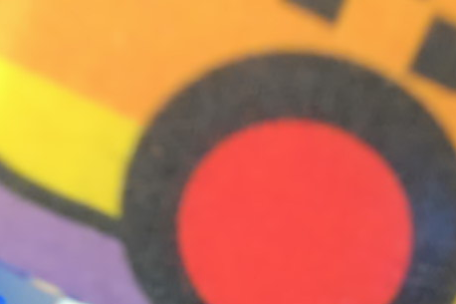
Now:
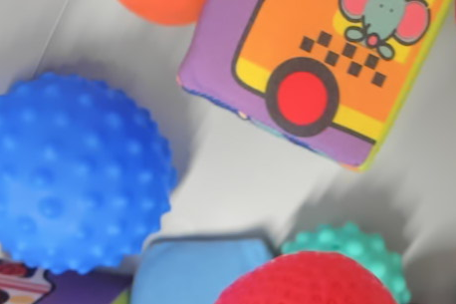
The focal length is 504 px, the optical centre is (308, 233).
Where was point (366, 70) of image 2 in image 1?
out of view
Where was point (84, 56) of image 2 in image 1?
out of view
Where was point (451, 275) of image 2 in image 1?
out of view
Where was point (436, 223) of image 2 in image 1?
out of view
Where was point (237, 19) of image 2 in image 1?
out of view
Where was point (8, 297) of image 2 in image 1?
out of view
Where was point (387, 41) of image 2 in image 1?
out of view
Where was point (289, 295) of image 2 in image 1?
out of view
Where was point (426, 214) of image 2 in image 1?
out of view
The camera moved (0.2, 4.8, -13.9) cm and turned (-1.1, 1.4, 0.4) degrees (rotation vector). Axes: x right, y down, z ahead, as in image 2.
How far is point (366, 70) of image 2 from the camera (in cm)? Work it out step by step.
Match in image 1: out of view, so can't triangulate
Depth by eye ~ 17.0 cm
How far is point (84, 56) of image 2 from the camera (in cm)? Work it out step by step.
Match in image 1: out of view, so can't triangulate
Depth by eye ~ 24.3 cm
